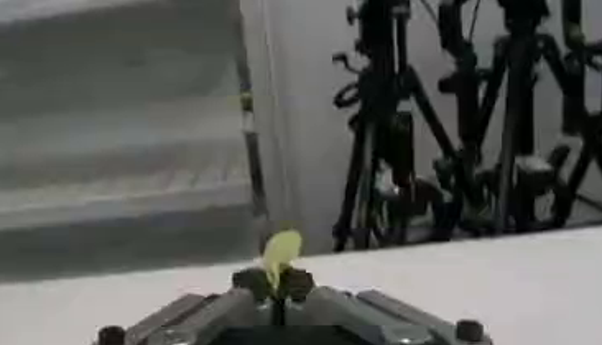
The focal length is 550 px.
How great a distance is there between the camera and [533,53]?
3.454ft

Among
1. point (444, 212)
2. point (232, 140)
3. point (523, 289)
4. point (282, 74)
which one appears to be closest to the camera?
point (523, 289)

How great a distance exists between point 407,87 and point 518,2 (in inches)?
11.75

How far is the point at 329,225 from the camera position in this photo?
1.522 m

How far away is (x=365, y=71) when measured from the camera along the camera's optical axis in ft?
3.531

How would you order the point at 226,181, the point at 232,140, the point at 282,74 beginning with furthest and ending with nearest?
1. the point at 282,74
2. the point at 232,140
3. the point at 226,181

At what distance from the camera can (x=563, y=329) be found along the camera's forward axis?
34.6cm

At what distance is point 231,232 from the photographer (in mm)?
1307

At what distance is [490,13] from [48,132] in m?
1.078

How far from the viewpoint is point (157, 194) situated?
91.5 centimetres

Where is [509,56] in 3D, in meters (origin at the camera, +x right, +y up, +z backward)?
(0.389, 0.218, -1.051)

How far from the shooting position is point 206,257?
132.6 centimetres

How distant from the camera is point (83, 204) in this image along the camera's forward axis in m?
0.918

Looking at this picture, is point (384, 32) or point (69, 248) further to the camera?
point (69, 248)

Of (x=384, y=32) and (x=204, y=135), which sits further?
(x=204, y=135)

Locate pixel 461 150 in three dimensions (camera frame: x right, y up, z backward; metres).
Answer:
(0.302, 0.042, -1.060)

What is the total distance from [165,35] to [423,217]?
0.702 meters

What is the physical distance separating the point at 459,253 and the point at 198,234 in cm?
93.5

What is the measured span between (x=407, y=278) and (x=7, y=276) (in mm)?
1251

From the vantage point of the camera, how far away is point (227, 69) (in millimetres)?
1254

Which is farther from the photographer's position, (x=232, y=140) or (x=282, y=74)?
(x=282, y=74)

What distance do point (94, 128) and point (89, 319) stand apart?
963 millimetres

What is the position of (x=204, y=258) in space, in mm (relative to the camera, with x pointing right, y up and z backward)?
(-238, -211, -1328)
